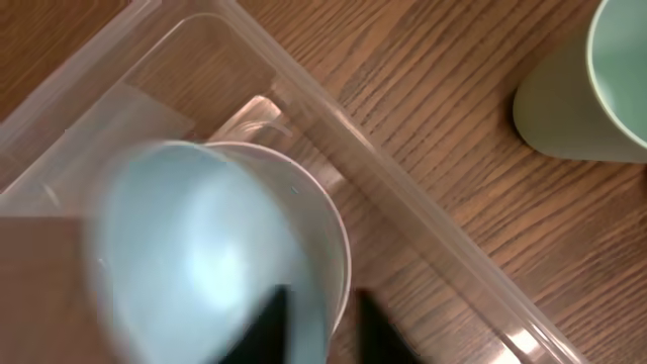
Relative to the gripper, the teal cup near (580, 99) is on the right.
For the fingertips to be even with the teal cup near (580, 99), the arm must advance 2 inches.
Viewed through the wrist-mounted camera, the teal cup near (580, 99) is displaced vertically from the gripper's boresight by 2 inches up.
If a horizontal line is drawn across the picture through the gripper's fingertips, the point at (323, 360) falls below it.
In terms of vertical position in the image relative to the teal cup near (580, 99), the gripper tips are further down.
